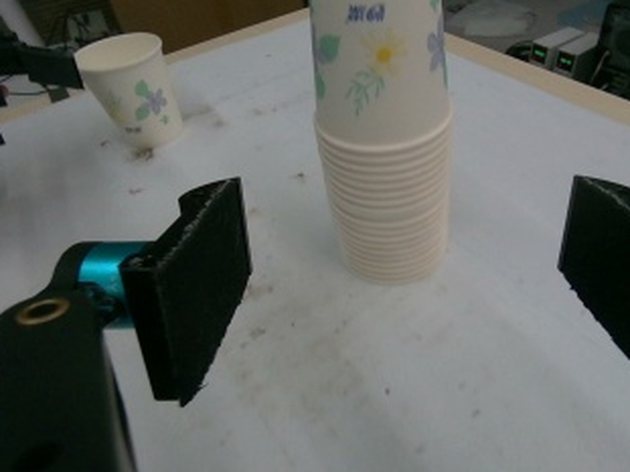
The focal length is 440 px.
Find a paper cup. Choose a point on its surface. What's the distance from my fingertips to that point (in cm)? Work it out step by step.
Where the fingertips would meet: pixel (405, 254), depth ≈ 11.2 cm
Paper cup: pixel (106, 71), depth ≈ 34.3 cm
Forward = object depth - fingertip depth = 34.3 - 11.2 = 23.1 cm
Right of the fingertips ≈ -21.6 cm
Down from the fingertips ≈ -12.9 cm
Distance = √(forward² + right² + down²) = √(23.1² + (-21.6)² + (-12.9)²) = 34.2 cm
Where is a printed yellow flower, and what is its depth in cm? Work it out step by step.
Location: (383, 45)
Edges: (371, 54), (405, 51)
Size in the image = √((405 - 371)² + (54 - 51)²) = 34 px
Actual size ≈ 1.4 cm
Distance = focal length · actual size / size in the image = 440 · 1.4 / 34 = 18.1 cm
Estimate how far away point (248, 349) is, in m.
0.247
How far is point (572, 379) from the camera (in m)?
0.221
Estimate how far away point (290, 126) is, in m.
0.411
